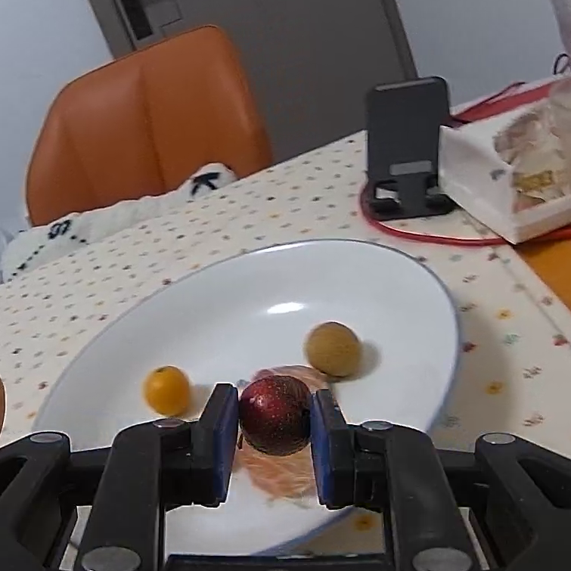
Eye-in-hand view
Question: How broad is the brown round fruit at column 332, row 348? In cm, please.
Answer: 2.9 centimetres

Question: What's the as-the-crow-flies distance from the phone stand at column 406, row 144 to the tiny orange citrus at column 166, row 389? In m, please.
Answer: 0.247 metres

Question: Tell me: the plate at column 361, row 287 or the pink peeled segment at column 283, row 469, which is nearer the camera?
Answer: The pink peeled segment

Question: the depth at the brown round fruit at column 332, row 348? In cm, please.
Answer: 25.2 centimetres

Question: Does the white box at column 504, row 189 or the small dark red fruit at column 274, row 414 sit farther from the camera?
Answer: The white box

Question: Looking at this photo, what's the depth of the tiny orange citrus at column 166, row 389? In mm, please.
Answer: 270 millimetres

